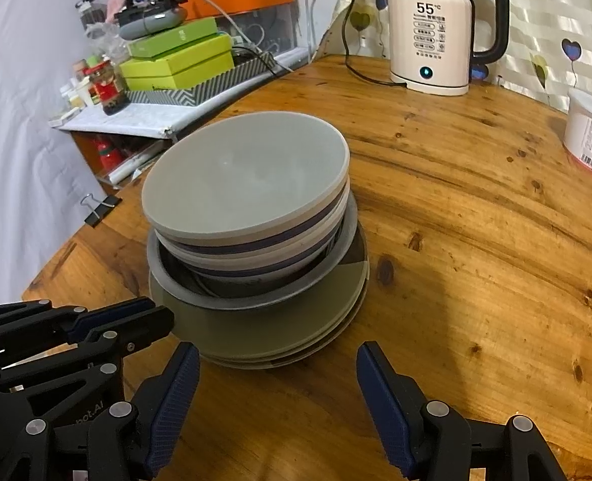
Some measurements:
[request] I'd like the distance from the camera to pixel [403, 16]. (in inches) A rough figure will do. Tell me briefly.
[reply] That's 14 inches.
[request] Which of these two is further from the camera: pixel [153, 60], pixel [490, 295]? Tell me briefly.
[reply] Pixel [153, 60], I'd say.
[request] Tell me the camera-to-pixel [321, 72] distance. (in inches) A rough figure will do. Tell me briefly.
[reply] Looks like 21 inches.
